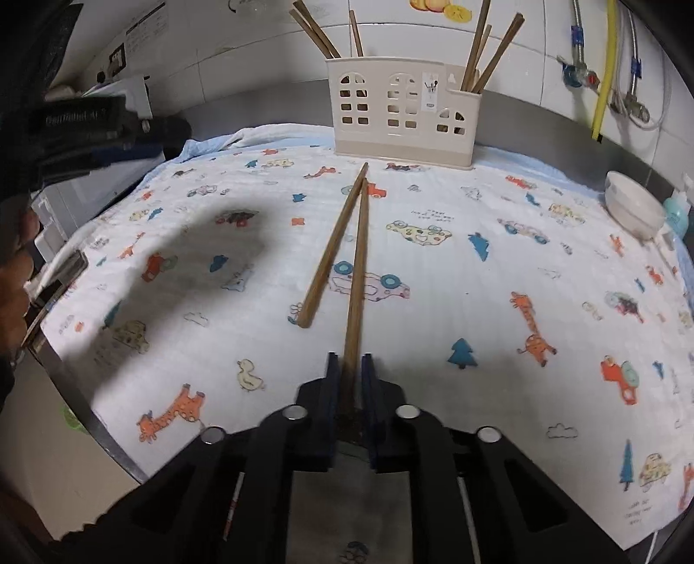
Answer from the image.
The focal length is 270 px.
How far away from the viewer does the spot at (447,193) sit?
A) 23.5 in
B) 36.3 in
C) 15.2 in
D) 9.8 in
D
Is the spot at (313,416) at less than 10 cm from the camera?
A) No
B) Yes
B
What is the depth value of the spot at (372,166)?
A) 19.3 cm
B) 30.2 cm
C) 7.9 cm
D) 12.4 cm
B
